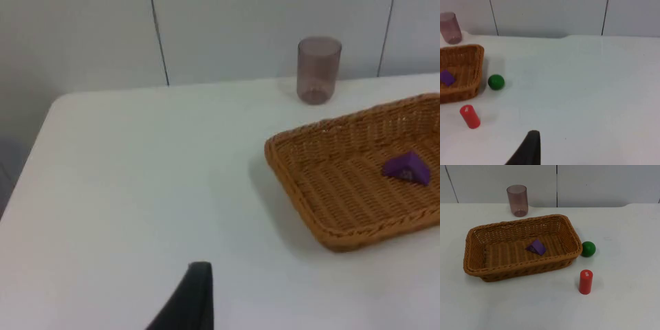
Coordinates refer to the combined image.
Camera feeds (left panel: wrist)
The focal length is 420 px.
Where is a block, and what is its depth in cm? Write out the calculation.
Pixel: (407, 168)
Endpoints: (404, 180), (412, 151)
Span in pixels = √((412 - 404)² + (180 - 151)²) = 30 px
Real span ≈ 4.0 cm
Depth = focal length · real span / span in pixels = 420 · 4.0 / 30 = 56.0 cm
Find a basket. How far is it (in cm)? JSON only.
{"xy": [323, 199], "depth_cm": 56.8}
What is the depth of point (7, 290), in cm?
49.7
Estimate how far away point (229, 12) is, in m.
0.74
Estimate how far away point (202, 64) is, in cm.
81.6
